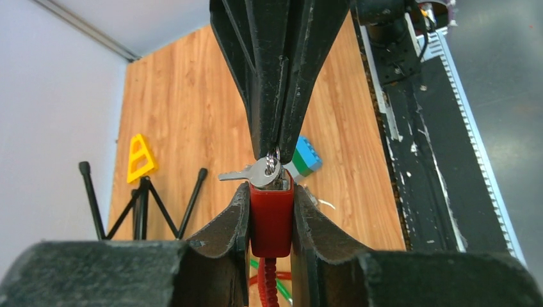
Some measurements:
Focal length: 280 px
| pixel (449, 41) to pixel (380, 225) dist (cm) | 33.3 |
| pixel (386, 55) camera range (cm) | 50.0 |
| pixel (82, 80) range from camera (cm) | 76.8 |
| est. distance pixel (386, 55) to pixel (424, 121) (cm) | 14.2 |
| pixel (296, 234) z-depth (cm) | 10.3 |
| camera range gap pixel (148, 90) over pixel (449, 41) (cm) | 33.8 |
